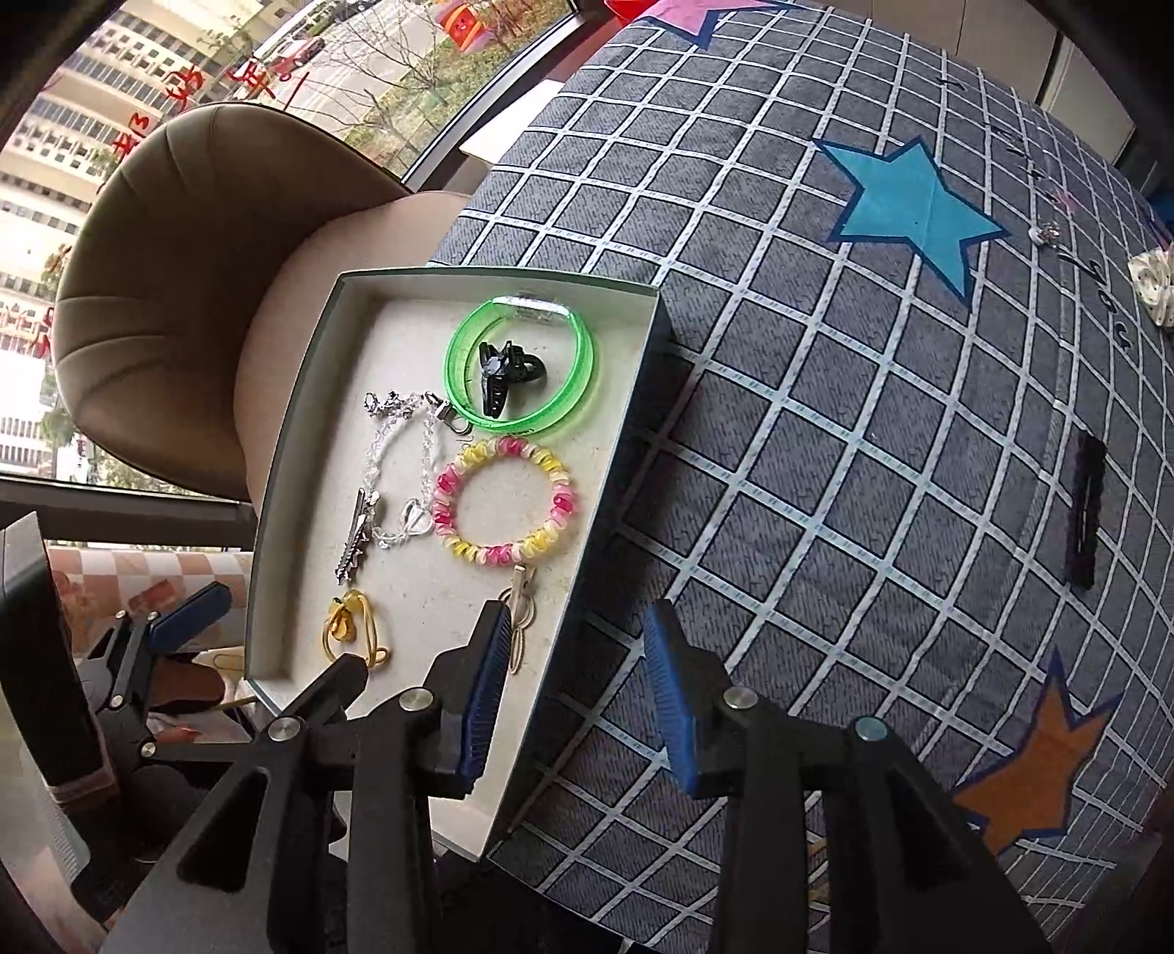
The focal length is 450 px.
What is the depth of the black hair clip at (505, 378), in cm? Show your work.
True size ≈ 3.0 cm
Opposite edges: (482, 380), (544, 376)
Size in the image = √((544 − 482)² + (380 − 376)²) = 62 px
Depth = focal length × true size ÷ size in the image = 450 × 3.0 ÷ 62 = 21.8 cm
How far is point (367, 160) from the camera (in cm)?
40.5
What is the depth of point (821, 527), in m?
0.173
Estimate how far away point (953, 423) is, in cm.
15.2
